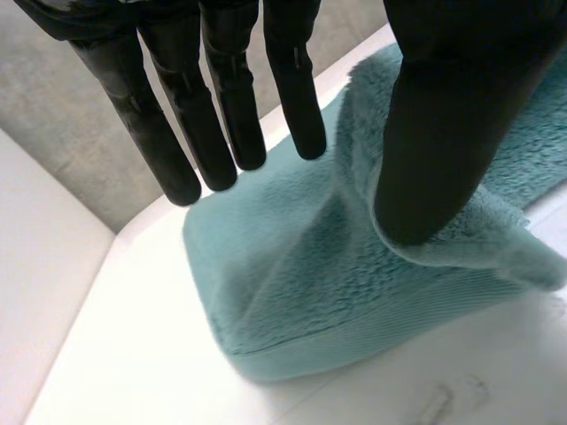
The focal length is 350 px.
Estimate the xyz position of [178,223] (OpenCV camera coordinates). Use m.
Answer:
(-0.130, 0.010, 0.429)

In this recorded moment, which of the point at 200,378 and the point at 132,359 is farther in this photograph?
the point at 132,359

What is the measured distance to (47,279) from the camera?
40.0 cm

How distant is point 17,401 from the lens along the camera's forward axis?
278 millimetres

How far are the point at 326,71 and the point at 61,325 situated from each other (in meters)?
0.537

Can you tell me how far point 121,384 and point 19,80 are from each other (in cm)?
51.8

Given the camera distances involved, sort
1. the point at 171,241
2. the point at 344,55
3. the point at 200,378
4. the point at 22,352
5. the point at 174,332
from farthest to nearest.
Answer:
the point at 344,55, the point at 171,241, the point at 22,352, the point at 174,332, the point at 200,378

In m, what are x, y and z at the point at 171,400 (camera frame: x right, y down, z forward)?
(-0.061, 0.101, 0.187)

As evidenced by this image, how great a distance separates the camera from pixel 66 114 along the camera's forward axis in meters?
0.548

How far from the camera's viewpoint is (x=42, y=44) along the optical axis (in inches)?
20.06

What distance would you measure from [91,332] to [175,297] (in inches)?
4.71

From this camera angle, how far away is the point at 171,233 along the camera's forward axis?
41.5 cm

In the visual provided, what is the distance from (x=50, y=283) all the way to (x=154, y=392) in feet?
0.913

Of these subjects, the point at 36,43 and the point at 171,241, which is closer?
the point at 171,241

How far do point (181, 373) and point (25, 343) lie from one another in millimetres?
220

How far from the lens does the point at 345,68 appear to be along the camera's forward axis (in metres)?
0.552

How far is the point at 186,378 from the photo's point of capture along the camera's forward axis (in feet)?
0.636

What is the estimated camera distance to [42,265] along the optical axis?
0.409 metres

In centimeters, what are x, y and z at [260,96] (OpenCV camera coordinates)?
(-4.1, -20.9, 60.8)

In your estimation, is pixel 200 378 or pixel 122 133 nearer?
pixel 200 378

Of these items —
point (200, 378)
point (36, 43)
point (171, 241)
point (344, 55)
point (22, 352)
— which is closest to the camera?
point (200, 378)

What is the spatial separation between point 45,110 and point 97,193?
14.9 cm

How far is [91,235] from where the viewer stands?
544mm
